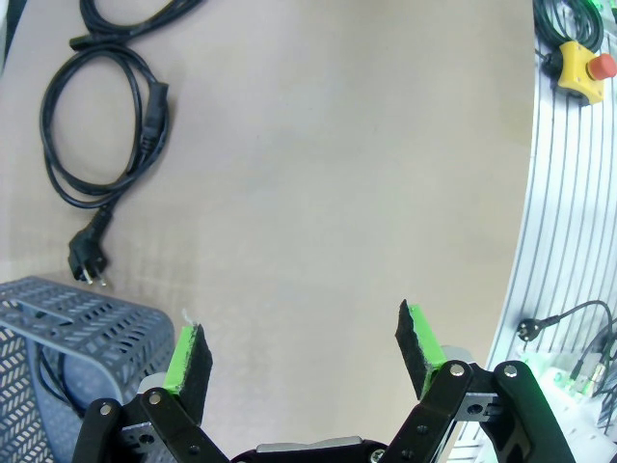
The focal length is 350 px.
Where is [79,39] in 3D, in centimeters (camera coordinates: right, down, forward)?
(-22.7, -19.5, 25.1)

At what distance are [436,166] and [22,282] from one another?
417 millimetres

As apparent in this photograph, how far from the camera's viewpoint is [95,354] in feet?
0.618

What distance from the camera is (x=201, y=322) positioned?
303 millimetres

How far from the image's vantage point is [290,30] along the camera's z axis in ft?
0.890

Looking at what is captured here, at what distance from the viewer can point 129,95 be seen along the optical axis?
0.910ft

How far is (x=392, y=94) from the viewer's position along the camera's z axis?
0.279 metres

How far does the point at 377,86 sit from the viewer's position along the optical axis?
27.8cm

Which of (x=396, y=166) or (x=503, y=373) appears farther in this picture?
(x=396, y=166)

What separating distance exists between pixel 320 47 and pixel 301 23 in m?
0.030

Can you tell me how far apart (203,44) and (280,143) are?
0.119 m

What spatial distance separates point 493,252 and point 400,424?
7.75 inches

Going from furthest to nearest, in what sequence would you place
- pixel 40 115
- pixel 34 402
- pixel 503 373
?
pixel 34 402 → pixel 40 115 → pixel 503 373

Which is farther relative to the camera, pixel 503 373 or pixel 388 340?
pixel 388 340

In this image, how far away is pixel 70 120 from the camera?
0.279 metres

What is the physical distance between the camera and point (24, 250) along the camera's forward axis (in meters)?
0.295

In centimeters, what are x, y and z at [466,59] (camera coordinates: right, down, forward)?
(14.6, -16.5, 27.4)

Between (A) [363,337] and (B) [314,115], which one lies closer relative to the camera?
(B) [314,115]

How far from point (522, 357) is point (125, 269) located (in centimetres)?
55.0

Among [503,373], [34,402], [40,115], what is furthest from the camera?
[34,402]

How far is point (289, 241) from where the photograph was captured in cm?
29.4

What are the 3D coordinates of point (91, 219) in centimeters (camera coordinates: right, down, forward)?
(-21.0, -1.7, 29.1)

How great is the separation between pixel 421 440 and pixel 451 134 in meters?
0.273
